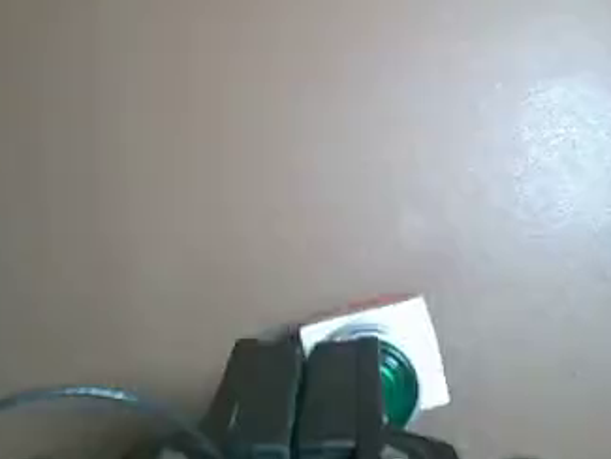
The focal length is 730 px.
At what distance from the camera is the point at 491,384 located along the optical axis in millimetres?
248

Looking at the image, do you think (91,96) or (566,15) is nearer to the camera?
(566,15)

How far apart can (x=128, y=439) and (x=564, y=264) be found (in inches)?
6.40

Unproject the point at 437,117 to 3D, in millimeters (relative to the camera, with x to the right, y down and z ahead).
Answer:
(46, -39, 249)

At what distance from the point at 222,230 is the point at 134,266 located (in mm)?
34

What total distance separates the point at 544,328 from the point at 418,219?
0.056 m

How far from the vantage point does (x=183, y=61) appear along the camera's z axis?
261 millimetres

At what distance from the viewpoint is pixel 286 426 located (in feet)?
0.378

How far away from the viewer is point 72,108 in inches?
10.51

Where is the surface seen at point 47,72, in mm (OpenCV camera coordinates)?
(-94, -58, 268)

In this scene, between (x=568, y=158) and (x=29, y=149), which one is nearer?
(x=568, y=158)

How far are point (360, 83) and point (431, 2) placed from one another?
38 mm

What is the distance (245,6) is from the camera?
0.845 ft

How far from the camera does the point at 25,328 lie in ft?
0.887

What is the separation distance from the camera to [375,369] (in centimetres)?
13.1

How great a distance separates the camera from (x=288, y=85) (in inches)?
10.07

